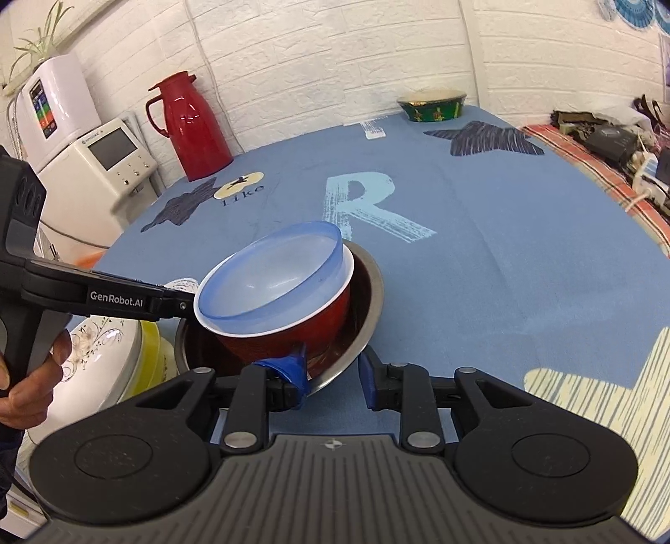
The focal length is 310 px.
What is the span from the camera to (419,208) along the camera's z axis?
0.34 metres

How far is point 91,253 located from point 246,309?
3.079 feet

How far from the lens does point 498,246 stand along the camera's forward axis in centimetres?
25.6

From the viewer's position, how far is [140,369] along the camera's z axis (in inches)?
8.35

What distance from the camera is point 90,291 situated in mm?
119

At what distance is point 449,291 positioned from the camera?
233mm

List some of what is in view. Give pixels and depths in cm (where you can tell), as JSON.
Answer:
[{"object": "white flowered plate", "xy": [96, 347], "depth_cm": 27.0}, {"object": "red bowl", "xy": [303, 327], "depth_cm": 13.9}, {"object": "yellow plate", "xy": [151, 356], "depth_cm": 22.8}, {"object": "red thermos", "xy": [189, 126], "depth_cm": 67.4}, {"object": "green patterned bowl", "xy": [431, 105], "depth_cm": 57.4}, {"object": "clear blue bowl", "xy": [272, 280]}]

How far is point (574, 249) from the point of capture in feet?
0.73

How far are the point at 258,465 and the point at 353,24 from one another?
2.784ft

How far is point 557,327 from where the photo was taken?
17.7 centimetres

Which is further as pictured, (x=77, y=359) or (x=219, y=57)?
(x=219, y=57)

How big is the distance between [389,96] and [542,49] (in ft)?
1.61

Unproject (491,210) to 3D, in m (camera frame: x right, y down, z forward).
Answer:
(0.166, -0.066, 0.298)

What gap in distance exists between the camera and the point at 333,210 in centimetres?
38.5

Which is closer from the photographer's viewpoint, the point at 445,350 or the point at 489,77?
the point at 445,350

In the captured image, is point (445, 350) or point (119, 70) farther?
point (119, 70)

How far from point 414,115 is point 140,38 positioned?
812 mm

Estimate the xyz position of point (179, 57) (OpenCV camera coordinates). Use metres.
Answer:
(-0.432, -0.598, 0.637)
